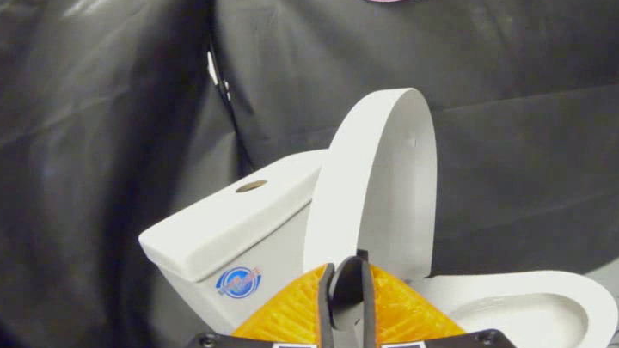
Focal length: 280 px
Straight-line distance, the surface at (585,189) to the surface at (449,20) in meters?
approx. 0.646 meters
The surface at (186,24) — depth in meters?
approx. 0.504 meters
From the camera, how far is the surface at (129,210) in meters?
approx. 0.414 meters
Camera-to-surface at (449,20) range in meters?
approx. 0.478 meters
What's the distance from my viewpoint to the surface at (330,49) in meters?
approx. 0.587 meters
